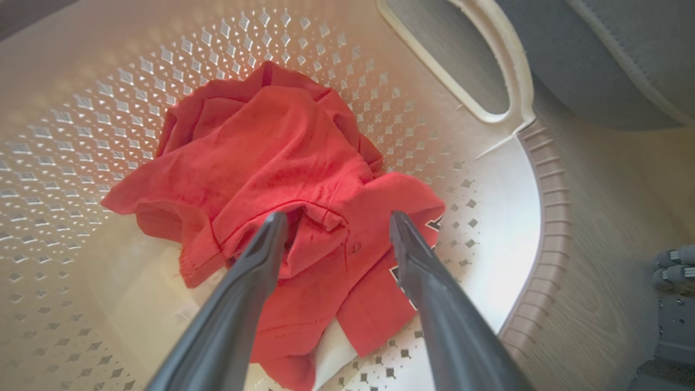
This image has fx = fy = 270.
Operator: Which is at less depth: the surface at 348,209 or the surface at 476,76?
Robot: the surface at 348,209
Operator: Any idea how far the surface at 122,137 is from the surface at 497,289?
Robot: 23.6 centimetres
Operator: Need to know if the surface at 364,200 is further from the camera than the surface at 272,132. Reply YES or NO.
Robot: NO
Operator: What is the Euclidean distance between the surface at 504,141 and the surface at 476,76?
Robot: 26.5 centimetres
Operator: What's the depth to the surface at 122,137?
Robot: 16.6 centimetres
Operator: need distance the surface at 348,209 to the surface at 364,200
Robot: 0.8 centimetres
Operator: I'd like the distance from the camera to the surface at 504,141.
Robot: 13.2 centimetres
